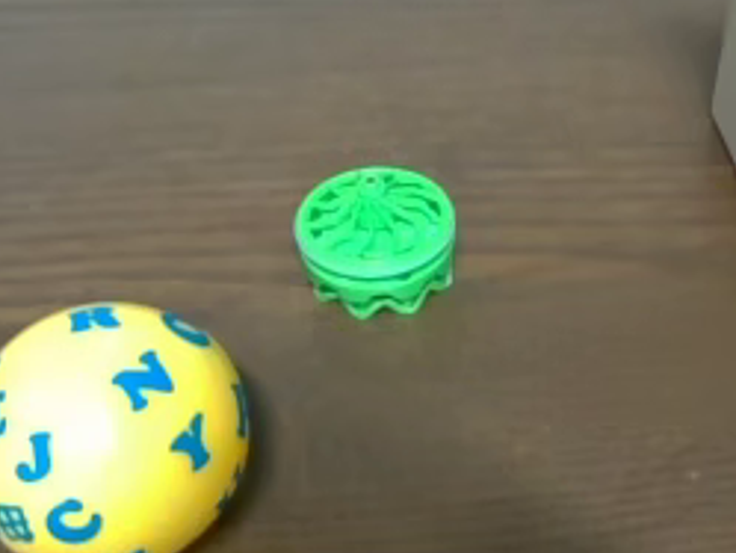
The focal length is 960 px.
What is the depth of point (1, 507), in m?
0.210
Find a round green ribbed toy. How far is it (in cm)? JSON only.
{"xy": [373, 223], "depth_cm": 31.0}
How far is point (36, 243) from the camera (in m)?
0.336
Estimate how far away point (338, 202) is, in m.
0.318
